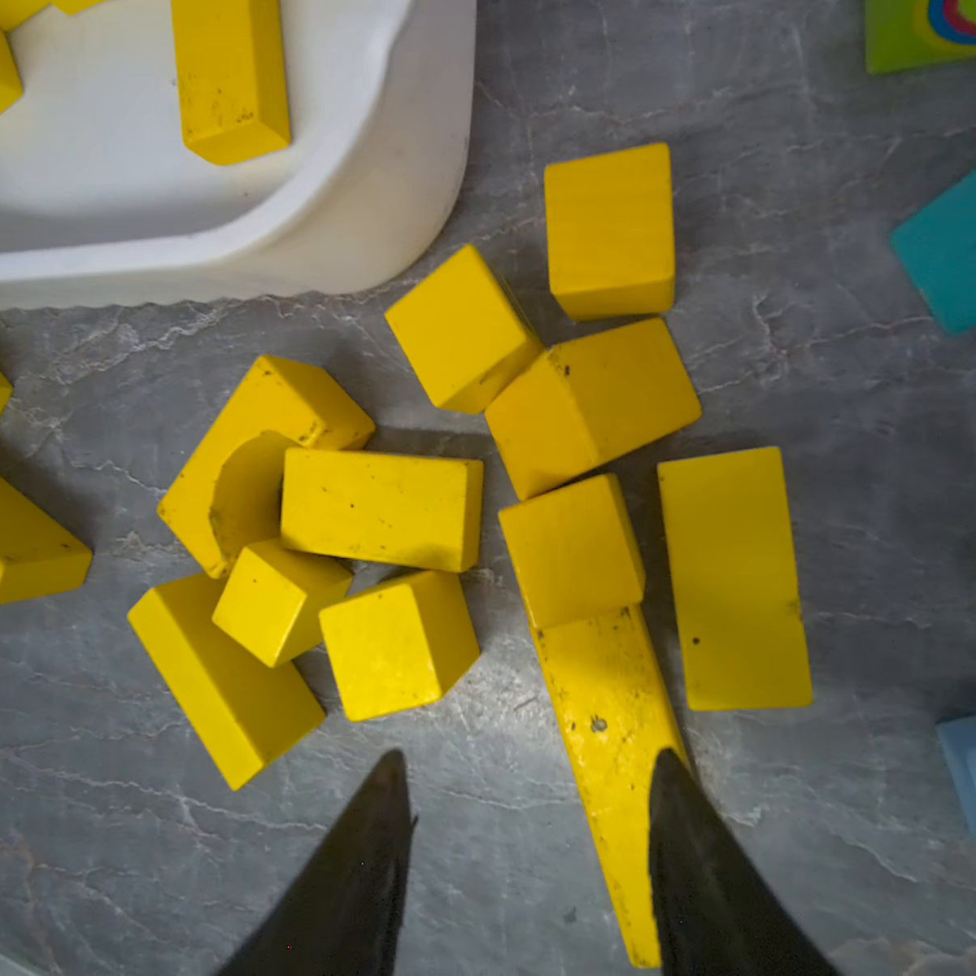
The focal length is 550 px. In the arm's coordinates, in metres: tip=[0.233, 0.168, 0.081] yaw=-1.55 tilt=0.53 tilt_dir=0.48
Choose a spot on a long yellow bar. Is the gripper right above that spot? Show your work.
Long yellow bar: pixel (600, 718)
Going straight down, the gripper lands at: (575, 677)
Offset right in the picture ≈ 0.007 m
Offset up in the picture ≈ -0.010 m
Picture right, in the arm's axes = (cos(yaw), sin(yaw)) = (cos(-1.55), sin(-1.55)) = (0.021, -1.000)
Picture up, in the arm's axes = (-sin(yaw), cos(yaw)) = (1.000, 0.021)
Move = offset right * picture right + offset up * picture up = 0.007 * (0.021, -1.000) + (-0.010) * (1.000, 0.021) = (-0.010, -0.007) m
Target = tip + move = (0.233, 0.168) + (-0.010, -0.007) = (0.223, 0.161) m
Length of the move = sqrt((-0.010)^2 + (-0.007)^2) = 0.012 m
Lined up (within 0.02 m)? 0.012 < 0.02, so yes
